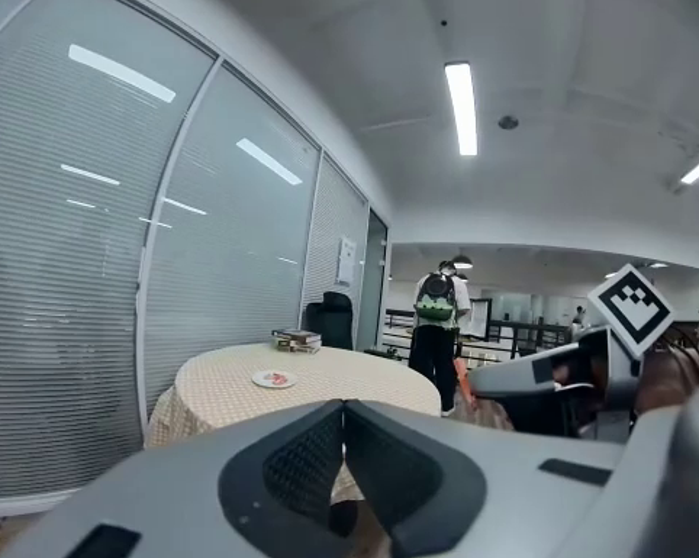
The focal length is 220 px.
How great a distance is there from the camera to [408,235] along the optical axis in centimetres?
351.5

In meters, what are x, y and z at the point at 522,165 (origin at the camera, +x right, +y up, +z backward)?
(2.528, 1.676, -2.592)

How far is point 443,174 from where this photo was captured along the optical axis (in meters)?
3.359

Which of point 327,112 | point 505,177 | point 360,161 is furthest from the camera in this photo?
point 505,177

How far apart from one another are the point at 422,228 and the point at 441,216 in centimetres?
34.8

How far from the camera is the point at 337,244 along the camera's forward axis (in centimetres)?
213.5

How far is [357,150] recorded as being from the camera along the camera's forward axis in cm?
245.1

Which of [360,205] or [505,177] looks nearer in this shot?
[360,205]

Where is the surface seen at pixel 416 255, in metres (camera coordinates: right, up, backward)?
(1.292, 0.451, -4.133)

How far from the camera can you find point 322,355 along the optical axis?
109.8 cm

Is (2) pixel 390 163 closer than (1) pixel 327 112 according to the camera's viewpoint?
No

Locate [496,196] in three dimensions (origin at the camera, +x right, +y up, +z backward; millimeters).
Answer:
(2264, 1292, -2978)

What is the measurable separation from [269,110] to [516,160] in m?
3.201

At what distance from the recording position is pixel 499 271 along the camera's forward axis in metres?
3.933

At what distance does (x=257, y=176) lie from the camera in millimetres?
1240

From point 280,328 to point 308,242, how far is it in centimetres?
70.5

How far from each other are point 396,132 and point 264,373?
10.107 ft

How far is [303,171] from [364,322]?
210.5cm

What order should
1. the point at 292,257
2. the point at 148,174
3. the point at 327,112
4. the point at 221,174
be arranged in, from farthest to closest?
the point at 327,112 > the point at 292,257 > the point at 221,174 > the point at 148,174

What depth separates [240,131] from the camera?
3.559 feet

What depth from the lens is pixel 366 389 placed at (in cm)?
70.4

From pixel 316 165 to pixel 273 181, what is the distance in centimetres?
58.5
